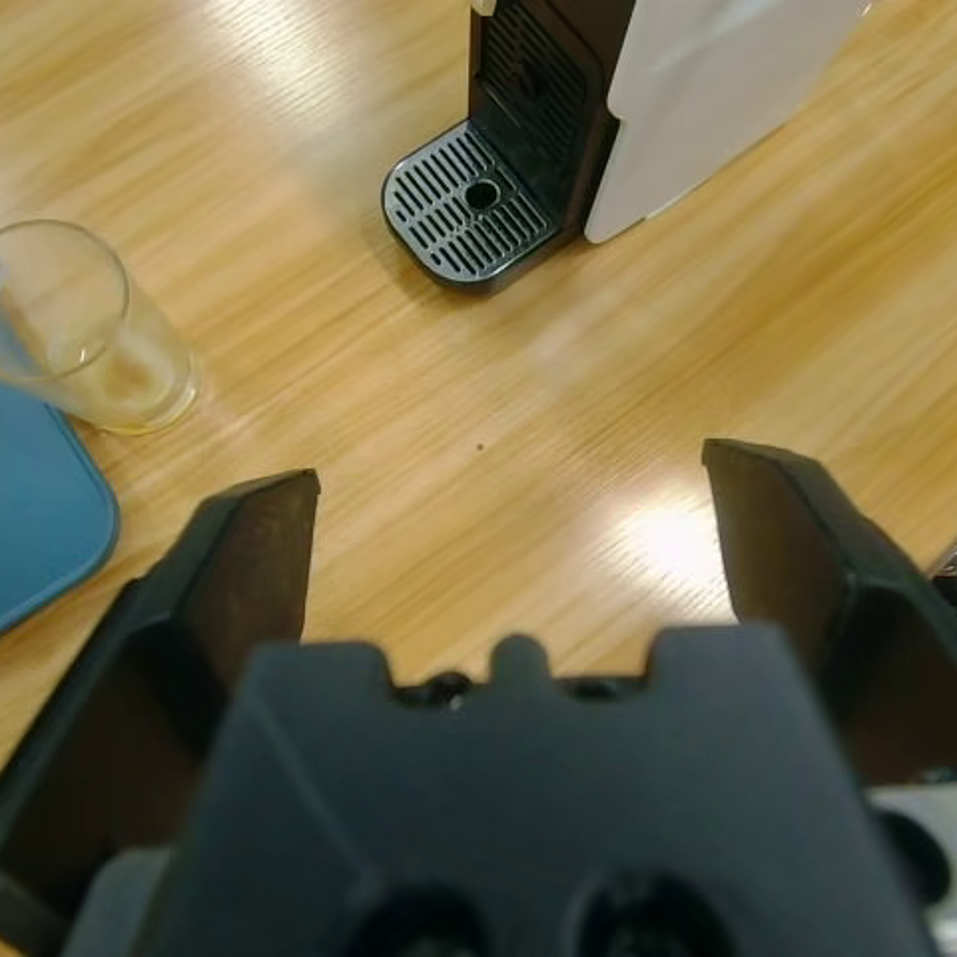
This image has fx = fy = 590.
in this photo, which way does the drip tray at (463,214) have to slide to end up at the coffee machine at (611,104): right or left? Format: JSON
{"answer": "right"}

Would you say the drip tray at (463,214) is narrower than 100 mm? Format: JSON
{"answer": true}

